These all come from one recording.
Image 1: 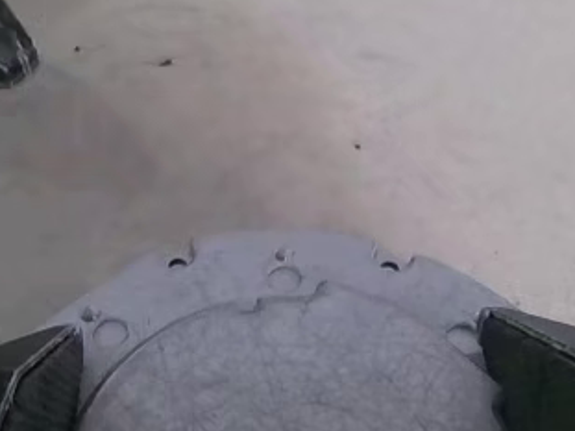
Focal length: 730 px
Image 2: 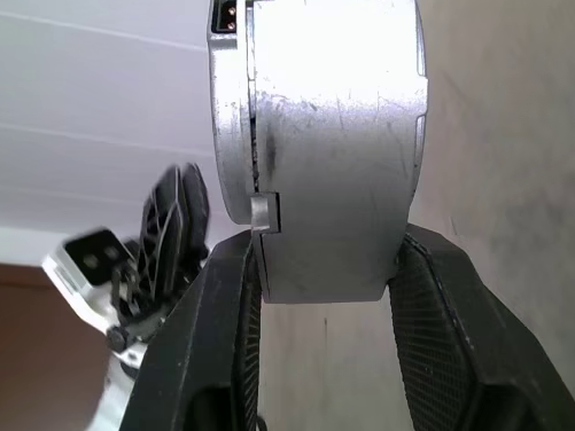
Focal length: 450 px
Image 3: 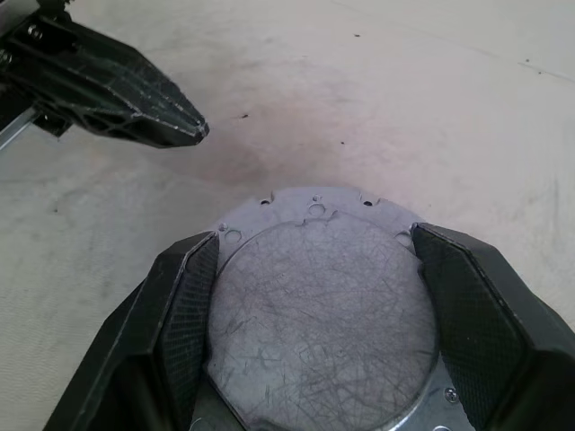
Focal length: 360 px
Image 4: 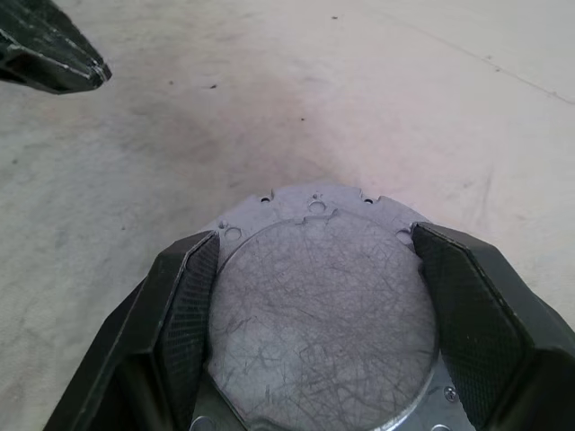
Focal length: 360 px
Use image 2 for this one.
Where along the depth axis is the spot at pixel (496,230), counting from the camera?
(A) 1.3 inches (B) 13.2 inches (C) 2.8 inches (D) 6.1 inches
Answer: (D)
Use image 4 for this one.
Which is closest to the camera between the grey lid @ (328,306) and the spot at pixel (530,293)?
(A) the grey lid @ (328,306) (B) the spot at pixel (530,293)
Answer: (B)
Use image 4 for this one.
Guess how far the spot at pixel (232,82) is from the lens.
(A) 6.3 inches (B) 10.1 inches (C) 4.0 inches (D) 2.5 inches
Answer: (A)
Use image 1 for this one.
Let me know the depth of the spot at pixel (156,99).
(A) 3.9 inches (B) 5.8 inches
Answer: (B)
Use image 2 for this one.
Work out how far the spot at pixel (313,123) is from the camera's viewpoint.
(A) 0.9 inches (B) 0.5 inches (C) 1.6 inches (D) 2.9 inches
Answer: (D)
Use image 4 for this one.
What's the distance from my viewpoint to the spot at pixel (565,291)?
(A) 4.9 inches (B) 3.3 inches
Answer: (B)
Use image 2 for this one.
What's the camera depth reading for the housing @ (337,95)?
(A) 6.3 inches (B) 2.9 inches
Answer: (B)
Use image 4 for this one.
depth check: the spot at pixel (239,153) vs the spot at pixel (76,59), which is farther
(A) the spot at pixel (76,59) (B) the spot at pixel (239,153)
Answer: (B)
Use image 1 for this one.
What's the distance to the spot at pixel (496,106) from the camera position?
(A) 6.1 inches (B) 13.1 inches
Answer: (A)
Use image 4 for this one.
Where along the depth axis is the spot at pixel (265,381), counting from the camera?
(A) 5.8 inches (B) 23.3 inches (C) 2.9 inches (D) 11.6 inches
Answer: (C)
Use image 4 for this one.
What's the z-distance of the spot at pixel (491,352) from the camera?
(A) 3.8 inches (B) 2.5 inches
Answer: (B)
